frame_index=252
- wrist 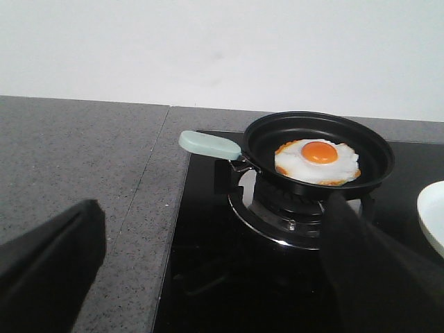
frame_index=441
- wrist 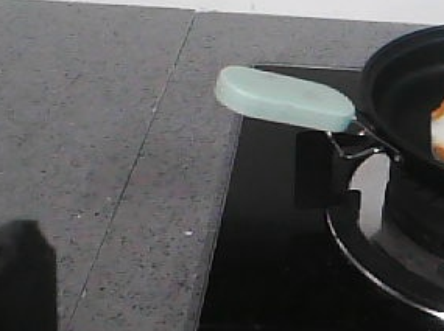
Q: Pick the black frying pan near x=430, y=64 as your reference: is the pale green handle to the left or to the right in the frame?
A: left
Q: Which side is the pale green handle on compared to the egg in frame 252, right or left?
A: left
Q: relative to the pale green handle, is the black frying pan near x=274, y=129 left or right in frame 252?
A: right
